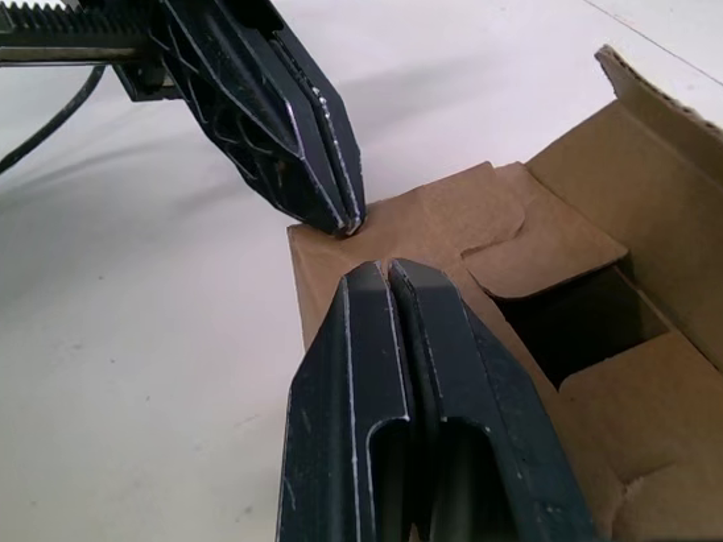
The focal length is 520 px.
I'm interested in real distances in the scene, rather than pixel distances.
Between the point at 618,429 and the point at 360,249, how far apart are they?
0.207 feet

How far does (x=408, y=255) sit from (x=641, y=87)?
0.180 feet

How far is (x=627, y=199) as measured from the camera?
0.345 feet

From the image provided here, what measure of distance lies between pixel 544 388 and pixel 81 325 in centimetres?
16.8

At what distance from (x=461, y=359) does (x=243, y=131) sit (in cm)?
7.9

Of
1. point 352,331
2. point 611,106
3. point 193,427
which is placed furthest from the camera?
point 193,427

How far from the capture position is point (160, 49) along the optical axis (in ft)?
0.43

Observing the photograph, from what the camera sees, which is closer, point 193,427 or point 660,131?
point 660,131

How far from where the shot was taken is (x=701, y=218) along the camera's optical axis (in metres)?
0.09

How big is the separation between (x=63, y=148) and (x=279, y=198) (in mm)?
186

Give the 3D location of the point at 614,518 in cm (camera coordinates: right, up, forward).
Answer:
(3.6, -3.6, 7.5)

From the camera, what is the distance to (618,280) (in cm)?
10.9

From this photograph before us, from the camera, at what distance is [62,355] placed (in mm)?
182

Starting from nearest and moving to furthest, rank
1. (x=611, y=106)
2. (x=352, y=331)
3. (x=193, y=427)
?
(x=352, y=331) → (x=611, y=106) → (x=193, y=427)

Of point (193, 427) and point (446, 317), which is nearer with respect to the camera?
point (446, 317)

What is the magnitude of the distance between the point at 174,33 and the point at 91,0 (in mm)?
29

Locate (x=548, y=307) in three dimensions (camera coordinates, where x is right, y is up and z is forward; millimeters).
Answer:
(43, -9, 122)

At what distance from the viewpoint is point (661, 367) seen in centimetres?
9.4

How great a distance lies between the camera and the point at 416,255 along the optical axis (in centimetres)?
11.8

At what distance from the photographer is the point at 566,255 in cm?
11.3

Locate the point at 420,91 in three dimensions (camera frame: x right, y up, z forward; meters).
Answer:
(0.029, 0.090, 0.261)

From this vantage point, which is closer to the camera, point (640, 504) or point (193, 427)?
point (640, 504)

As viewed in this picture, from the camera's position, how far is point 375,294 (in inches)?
3.07
